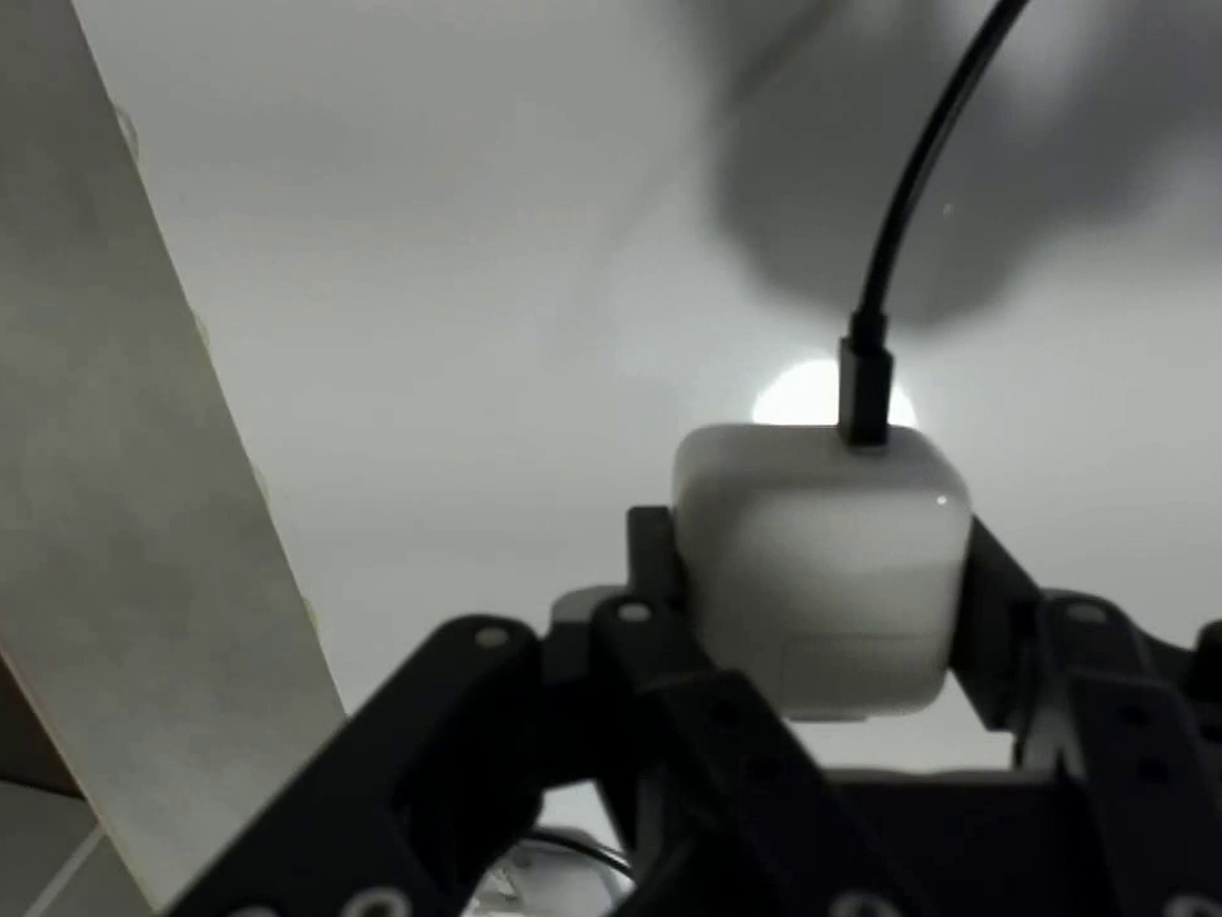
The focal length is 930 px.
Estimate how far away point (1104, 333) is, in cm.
19.2
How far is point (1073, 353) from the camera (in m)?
0.20
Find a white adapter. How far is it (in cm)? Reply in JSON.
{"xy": [829, 534], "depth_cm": 13.9}
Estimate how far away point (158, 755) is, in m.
1.80
